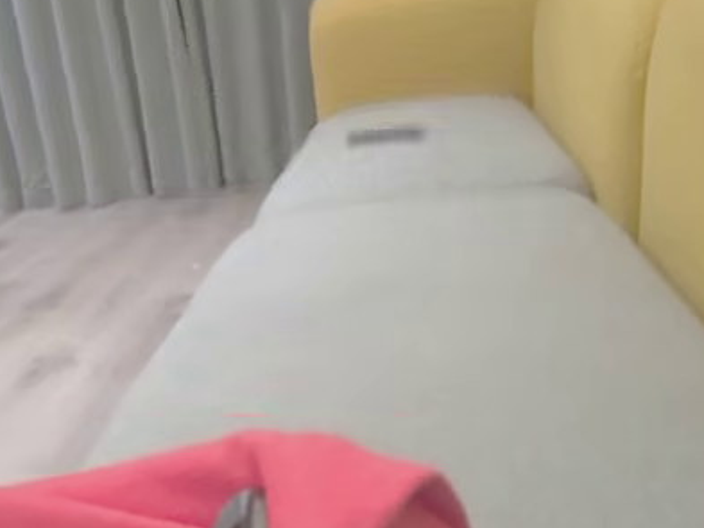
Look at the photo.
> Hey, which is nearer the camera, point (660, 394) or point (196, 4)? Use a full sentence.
Depth-wise, of point (660, 394) and point (196, 4), the nearer is point (660, 394).
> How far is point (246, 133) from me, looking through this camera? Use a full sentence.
Point (246, 133) is at a depth of 11.7 ft.
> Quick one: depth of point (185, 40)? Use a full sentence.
Relative to the camera, point (185, 40) sits at a depth of 11.4 ft.
